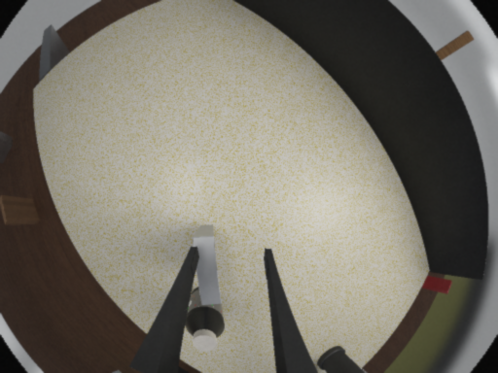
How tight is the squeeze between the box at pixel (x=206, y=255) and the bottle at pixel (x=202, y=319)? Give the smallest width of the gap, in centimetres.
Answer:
3.6 cm
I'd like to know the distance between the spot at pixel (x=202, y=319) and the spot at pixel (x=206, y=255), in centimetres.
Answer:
10.9 cm
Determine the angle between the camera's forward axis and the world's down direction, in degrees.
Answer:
14 degrees
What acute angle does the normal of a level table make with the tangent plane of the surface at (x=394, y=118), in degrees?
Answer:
0 degrees
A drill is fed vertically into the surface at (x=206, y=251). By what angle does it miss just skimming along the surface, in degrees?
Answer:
90 degrees
